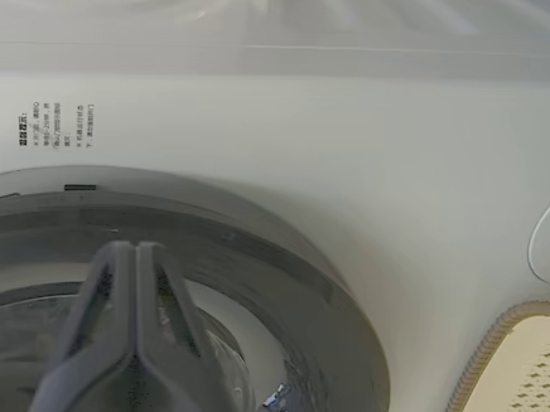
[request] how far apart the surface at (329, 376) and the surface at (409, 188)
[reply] 140 millimeters
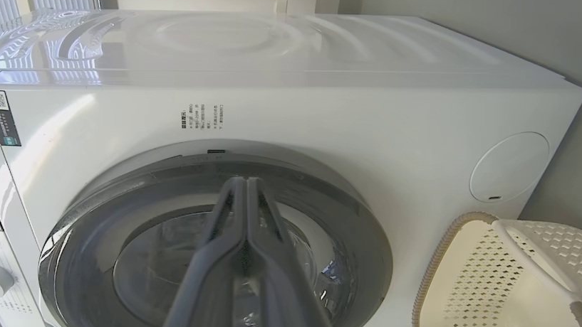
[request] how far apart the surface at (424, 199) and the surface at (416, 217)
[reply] 31 millimeters
